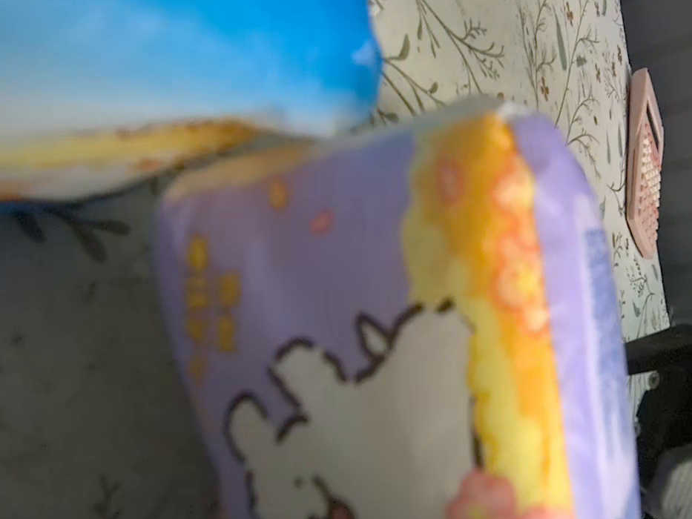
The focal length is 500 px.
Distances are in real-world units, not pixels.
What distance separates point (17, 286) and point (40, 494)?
0.097 ft

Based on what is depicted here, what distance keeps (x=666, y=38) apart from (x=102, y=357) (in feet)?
1.822

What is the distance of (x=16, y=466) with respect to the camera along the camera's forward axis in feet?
0.283

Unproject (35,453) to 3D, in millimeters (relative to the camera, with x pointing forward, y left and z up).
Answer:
(88, 45, -28)

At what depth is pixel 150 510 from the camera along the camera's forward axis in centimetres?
9.7

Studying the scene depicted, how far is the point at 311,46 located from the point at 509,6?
233mm

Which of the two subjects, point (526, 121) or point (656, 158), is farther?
point (656, 158)

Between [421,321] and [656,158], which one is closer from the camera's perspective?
[421,321]

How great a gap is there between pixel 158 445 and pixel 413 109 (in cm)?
12.0

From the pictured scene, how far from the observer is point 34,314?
9.1cm

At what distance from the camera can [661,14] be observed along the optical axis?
0.453 meters

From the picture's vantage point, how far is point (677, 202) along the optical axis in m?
0.491

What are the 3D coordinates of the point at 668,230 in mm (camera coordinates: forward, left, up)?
(505, -367, 34)

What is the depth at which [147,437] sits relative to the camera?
0.099 meters

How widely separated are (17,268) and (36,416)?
2.1cm

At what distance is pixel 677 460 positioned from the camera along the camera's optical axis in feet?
0.297

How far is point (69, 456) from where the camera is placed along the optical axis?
91 mm

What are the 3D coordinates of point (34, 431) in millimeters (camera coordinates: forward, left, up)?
(88, 45, -25)

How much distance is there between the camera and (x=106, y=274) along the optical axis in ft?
0.324

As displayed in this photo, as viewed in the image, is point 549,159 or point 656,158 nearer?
point 549,159

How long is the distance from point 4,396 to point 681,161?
0.577m
